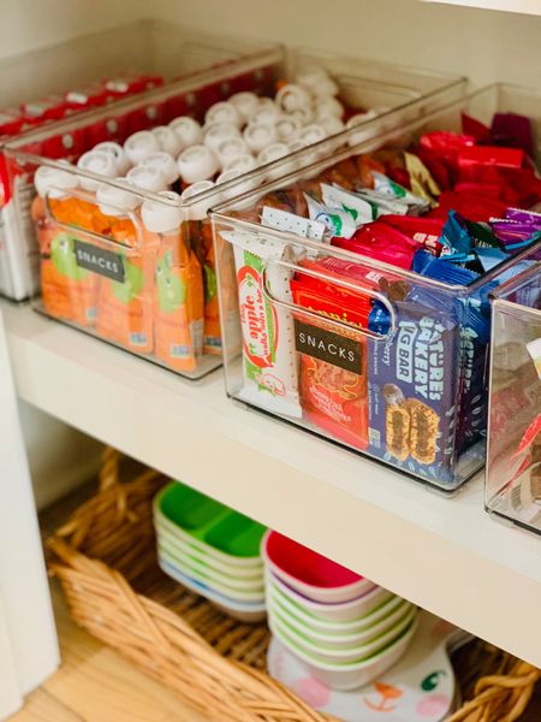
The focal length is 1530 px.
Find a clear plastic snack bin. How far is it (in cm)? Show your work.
Location: (168, 234)
Opposite edges: (39, 306), (421, 71)
Apparent span = sqrt((421 - 39)^2 + (306 - 71)^2) = 448 px
True span: about 36.5 cm
Depth = focal length * true span / apparent span = 1530 * 36.5 / 448 = 124.7 cm
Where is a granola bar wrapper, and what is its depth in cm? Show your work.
Location: (416, 392)
Opposite edges: (416, 303), (416, 474)
Apparent span = 474 - 303 = 171 px
True span: about 12.0 cm
Depth = focal length * true span / apparent span = 1530 * 12.0 / 171 = 107.4 cm
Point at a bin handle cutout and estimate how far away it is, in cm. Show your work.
Location: (322, 315)
Opposite edges: (261, 274), (396, 325)
Apparent span = sqrt((396 - 261)^2 + (325 - 274)^2) = 144 px
True span: about 10.5 cm
Depth = focal length * true span / apparent span = 1530 * 10.5 / 144 = 111.6 cm
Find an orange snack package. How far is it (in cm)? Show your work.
Location: (174, 285)
Opposite edges: (162, 191), (184, 370)
Apparent span = sqrt((184 - 162)^2 + (370 - 191)^2) = 180 px
True span: about 14.1 cm
Depth = focal length * true span / apparent span = 1530 * 14.1 / 180 = 119.8 cm
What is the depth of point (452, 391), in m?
1.07
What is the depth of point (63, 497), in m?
1.63
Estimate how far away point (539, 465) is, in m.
1.06
